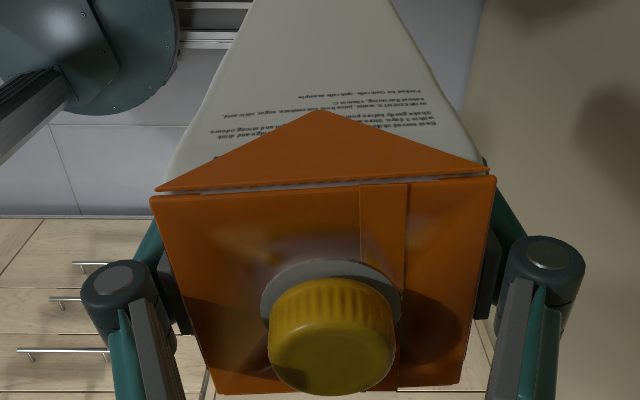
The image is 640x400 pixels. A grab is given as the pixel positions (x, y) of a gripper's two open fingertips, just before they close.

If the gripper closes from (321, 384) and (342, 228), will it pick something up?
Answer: Yes

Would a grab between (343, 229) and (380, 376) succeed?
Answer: Yes

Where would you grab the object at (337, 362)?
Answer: [[294, 211], [389, 385]]

